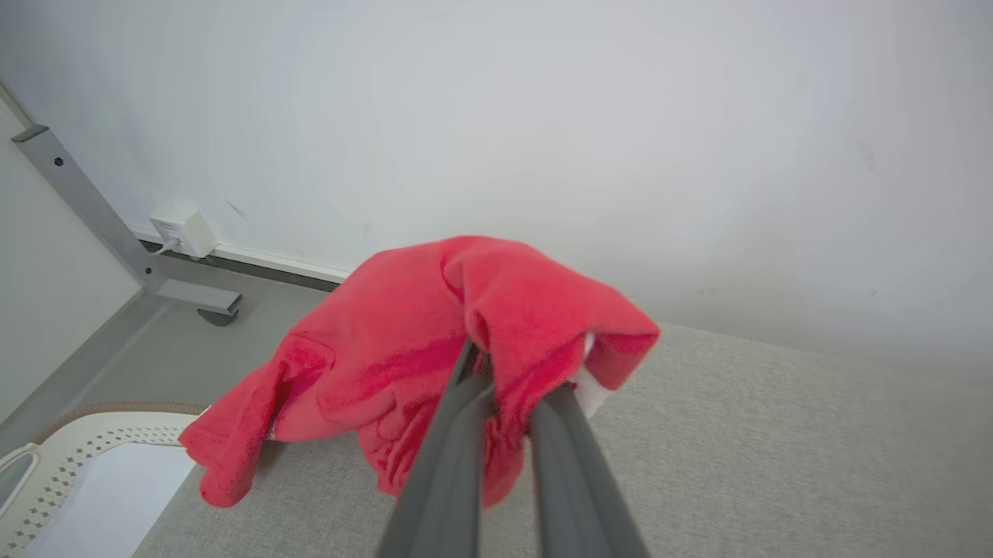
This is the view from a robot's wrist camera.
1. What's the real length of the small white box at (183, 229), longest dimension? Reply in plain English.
End to end, the small white box at (183, 229) spans about 0.119 m.
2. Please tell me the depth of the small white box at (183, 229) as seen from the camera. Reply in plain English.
The camera sees the small white box at (183, 229) at a depth of 0.724 m.
